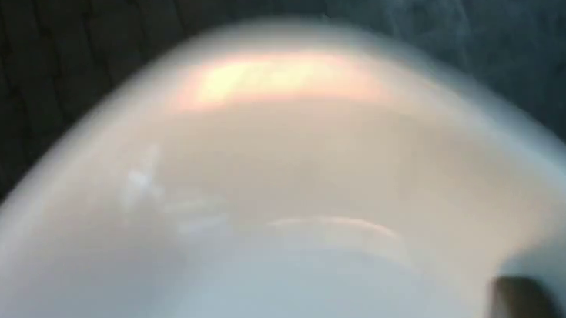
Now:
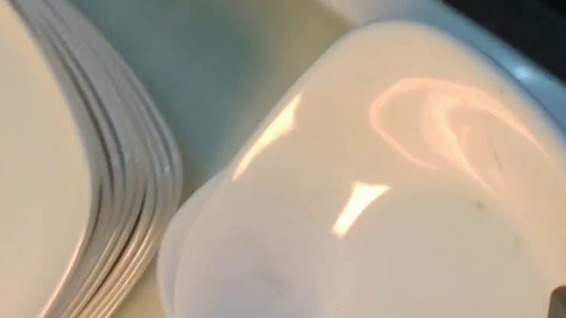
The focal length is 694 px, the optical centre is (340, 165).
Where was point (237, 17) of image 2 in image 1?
out of view
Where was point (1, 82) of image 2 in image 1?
out of view
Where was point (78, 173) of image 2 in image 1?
out of view
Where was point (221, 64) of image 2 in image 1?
out of view
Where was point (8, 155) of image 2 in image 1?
out of view
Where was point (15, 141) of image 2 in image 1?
out of view
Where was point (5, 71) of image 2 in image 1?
out of view
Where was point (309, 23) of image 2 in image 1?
out of view
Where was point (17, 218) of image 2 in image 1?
out of view
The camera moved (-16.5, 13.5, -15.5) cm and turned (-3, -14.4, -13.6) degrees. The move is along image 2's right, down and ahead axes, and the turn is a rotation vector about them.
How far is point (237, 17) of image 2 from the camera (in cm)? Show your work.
Match in image 1: out of view, so can't triangulate
Depth ~ 39.8 cm
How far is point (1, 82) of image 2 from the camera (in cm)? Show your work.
Match in image 1: out of view, so can't triangulate
Depth ~ 36.8 cm
